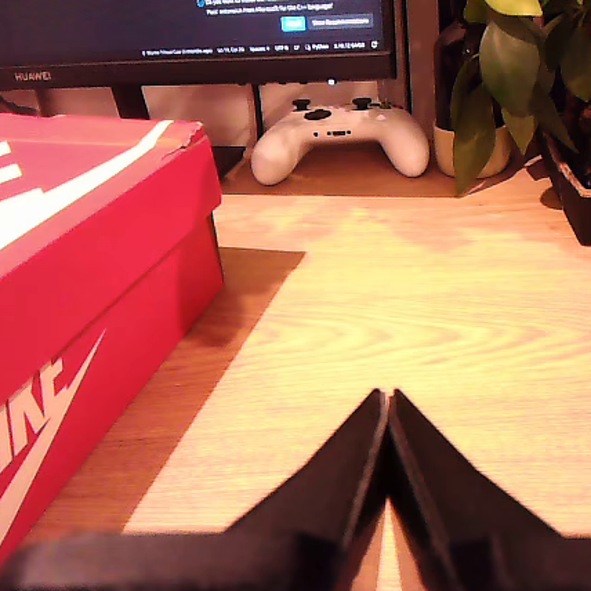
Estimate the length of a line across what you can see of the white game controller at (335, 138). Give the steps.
Actual size ~ 14.8 cm
Opposite edges: (256, 143), (422, 134)
Size in pixels = sqrt((422 - 256)**2 + (143 - 134)**2) = 166 px
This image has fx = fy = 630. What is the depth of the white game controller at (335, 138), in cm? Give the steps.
Distance from the camera = focal length * actual size / size in pixels = 630 * 14.8 / 166 = 56.2 cm
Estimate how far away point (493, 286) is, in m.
0.40
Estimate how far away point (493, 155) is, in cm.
51.9
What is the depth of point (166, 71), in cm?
45.1
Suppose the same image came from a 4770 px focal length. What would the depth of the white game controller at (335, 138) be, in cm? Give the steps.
Distance from the camera = focal length * actual size / size in pixels = 4770 * 14.8 / 166 = 425.3 cm
